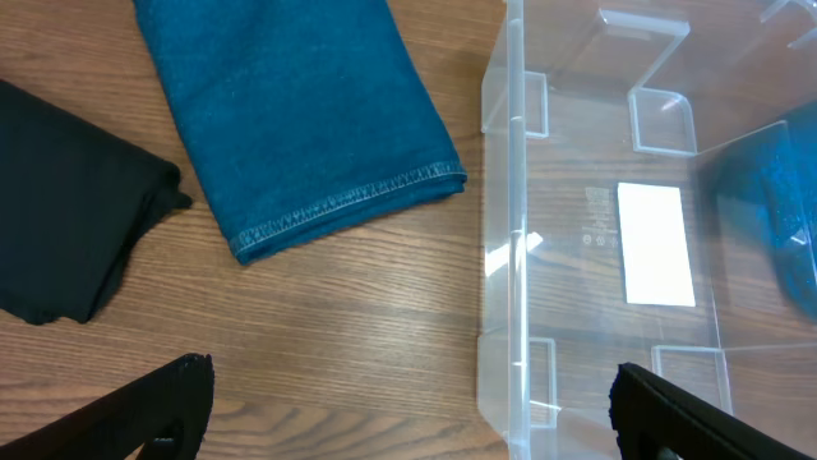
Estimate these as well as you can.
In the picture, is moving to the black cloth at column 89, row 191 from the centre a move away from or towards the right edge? Away from.
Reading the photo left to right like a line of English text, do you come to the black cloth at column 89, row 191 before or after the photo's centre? Before.
